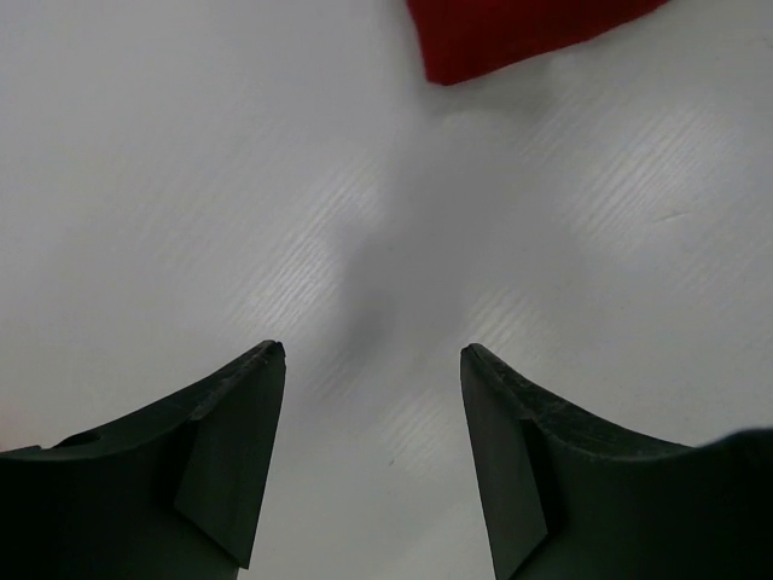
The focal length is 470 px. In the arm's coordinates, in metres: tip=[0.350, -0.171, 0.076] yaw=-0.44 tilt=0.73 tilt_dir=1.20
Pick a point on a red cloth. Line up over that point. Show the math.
Red cloth: at (471, 39)
Where the gripper would land: (386, 312)
Gap right in the picture: about 0.034 m
Gap up in the picture: about 0.106 m
Picture right, in the arm's axes = (cos(yaw), sin(yaw)) = (cos(-0.44), sin(-0.44)) = (0.905, -0.426)
Picture up, in the arm's axes = (-sin(yaw), cos(yaw)) = (0.426, 0.905)
Move = gap right * picture right + gap up * picture up = 0.034 * (0.905, -0.426) + 0.106 * (0.426, 0.905) = (0.076, 0.081) m
New position = tip + move = (0.350, -0.171) + (0.076, 0.081) = (0.426, -0.090) m
Distance to move = sqrt(0.076^2 + 0.081^2) = 0.111 m
Lined up to begin with (within 0.02 m)? 0.111 >= 0.02, so no
